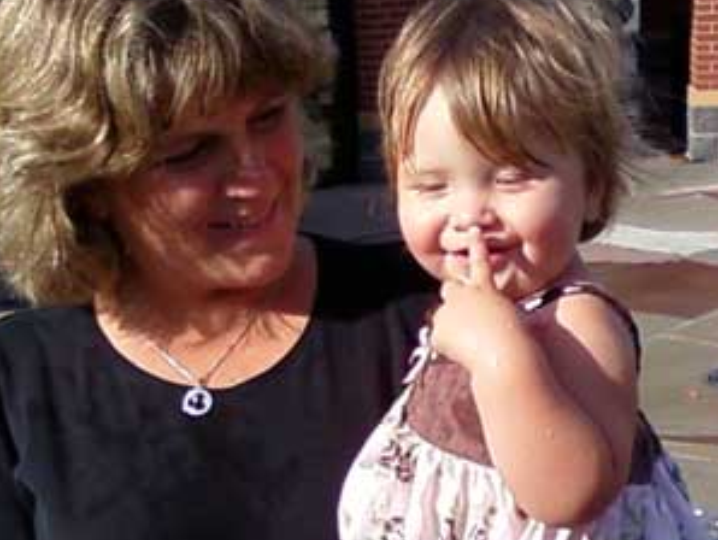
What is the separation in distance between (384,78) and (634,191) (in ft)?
1.13

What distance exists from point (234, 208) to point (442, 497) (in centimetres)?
38

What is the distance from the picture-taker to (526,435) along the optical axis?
1539 millimetres

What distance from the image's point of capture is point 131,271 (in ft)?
5.97

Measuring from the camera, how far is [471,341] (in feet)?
5.22

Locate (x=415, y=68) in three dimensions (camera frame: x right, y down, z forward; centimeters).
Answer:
(6, -22, 177)

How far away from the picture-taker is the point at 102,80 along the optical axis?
1.65 m

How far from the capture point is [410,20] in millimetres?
1816

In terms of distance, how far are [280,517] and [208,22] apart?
52cm

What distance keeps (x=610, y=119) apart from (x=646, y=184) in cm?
24

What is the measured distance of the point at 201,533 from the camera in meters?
1.66

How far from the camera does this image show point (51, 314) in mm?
1834

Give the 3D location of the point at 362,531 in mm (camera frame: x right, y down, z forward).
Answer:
(4, 268, 1610)

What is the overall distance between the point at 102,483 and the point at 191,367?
6.5 inches

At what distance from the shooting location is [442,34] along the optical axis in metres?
1.76

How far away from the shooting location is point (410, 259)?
6.14 feet

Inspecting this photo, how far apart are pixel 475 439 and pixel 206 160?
416mm

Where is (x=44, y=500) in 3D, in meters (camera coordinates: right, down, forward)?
(-0.34, 0.25, 1.69)
